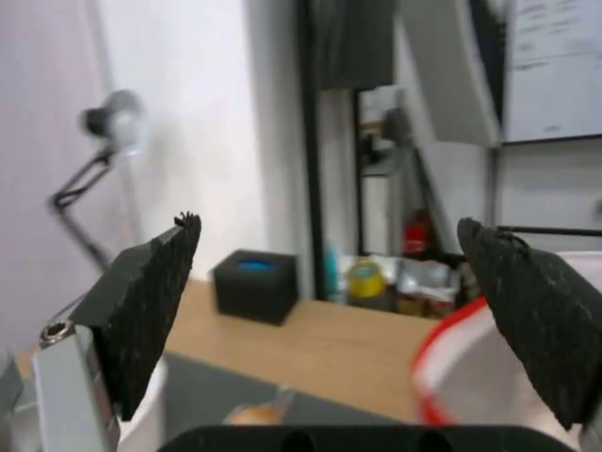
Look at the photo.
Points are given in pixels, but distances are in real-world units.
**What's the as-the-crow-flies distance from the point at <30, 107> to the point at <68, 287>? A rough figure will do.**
approximately 352 mm

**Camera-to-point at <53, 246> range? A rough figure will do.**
approximately 790 mm

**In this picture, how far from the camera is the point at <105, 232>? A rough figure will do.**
approximately 761 mm

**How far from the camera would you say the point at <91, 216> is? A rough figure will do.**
approximately 756 mm

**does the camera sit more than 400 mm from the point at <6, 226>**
yes

